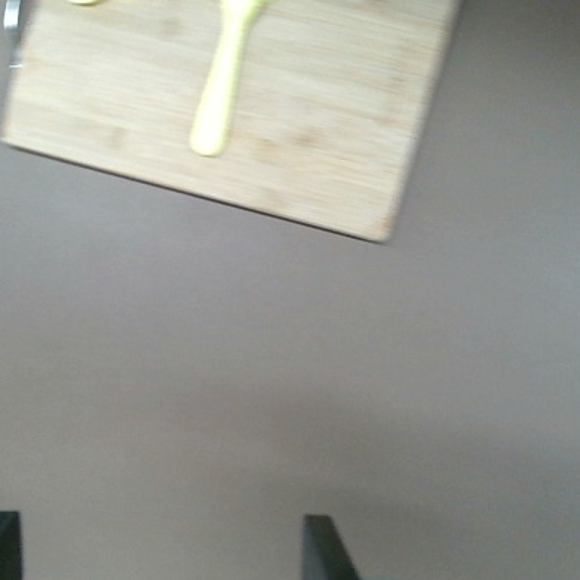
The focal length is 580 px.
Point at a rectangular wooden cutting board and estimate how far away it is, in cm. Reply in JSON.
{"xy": [344, 52], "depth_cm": 45.7}
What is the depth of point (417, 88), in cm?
45.5
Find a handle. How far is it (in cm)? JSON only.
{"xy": [212, 116], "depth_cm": 46.8}
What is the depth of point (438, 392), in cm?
48.4
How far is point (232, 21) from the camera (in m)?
0.46
